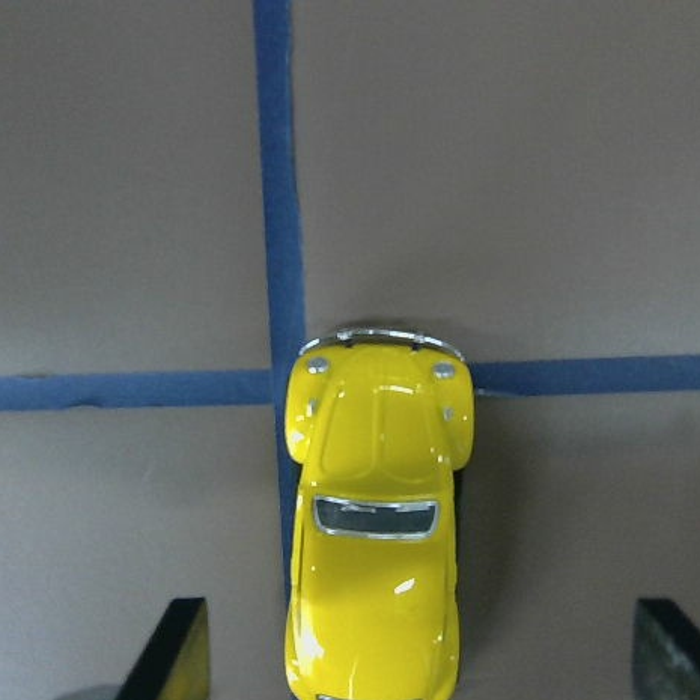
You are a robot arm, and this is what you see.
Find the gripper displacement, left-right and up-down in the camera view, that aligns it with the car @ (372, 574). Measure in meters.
Left 0.010m, then up 0.011m.
